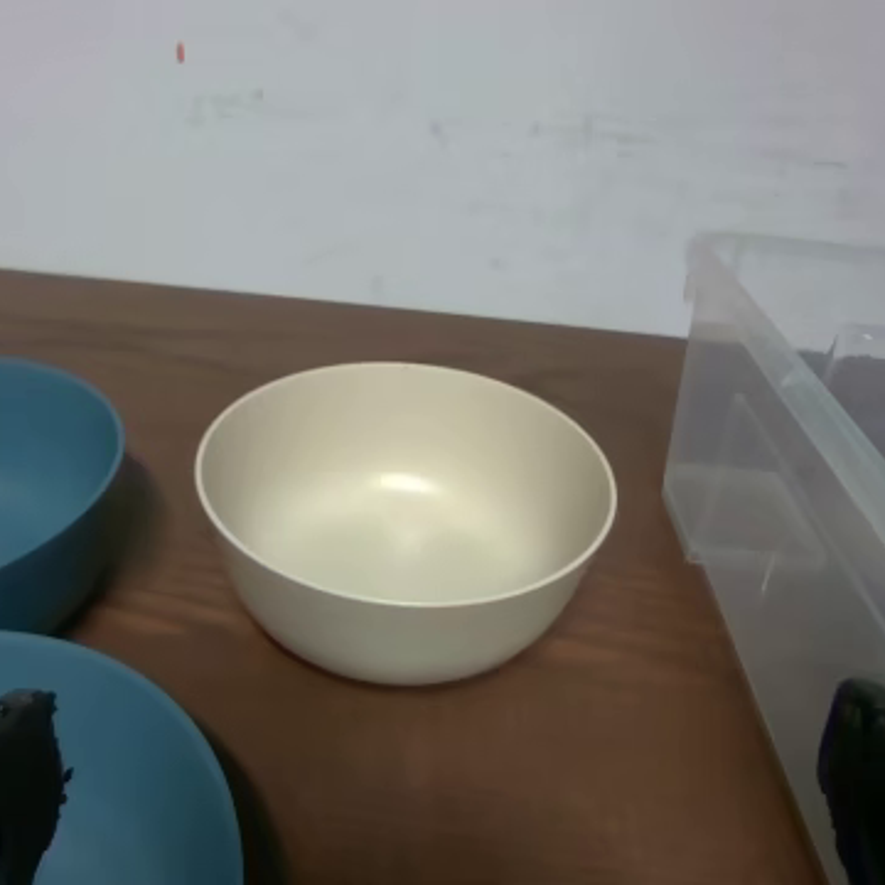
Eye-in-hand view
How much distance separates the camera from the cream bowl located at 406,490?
40 cm.

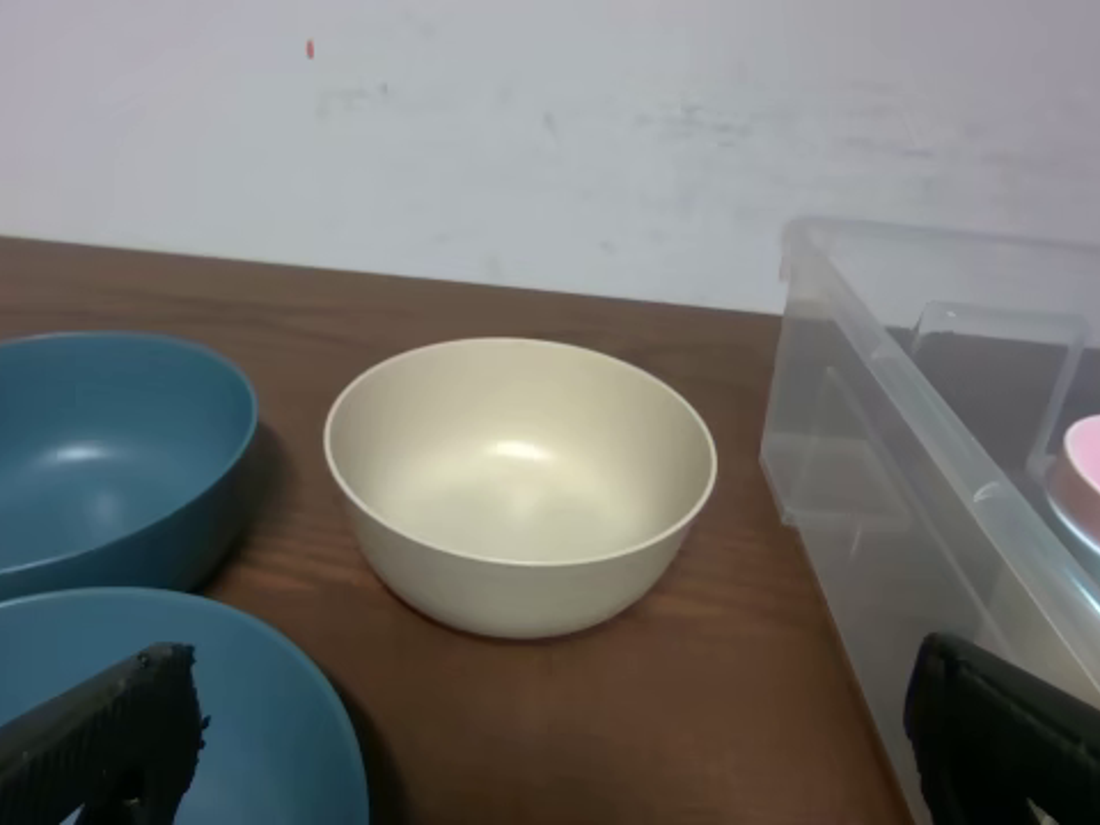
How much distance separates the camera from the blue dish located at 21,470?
36 cm.

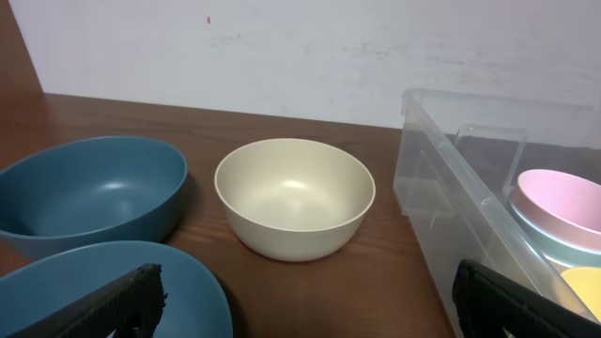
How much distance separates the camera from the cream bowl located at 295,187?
40 cm.

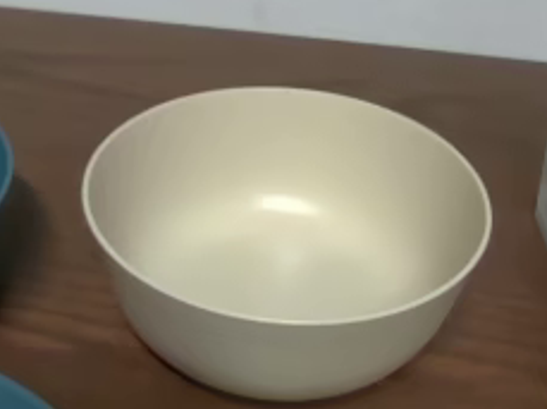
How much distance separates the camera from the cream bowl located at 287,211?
40 cm.

